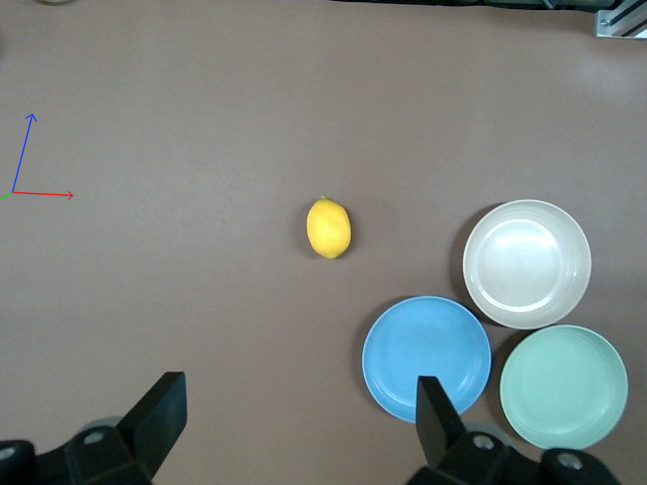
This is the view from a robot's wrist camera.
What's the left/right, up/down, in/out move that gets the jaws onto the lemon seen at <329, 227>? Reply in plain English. Looks like 0.5 inches to the right, 2.2 inches up and 15.6 inches forward.
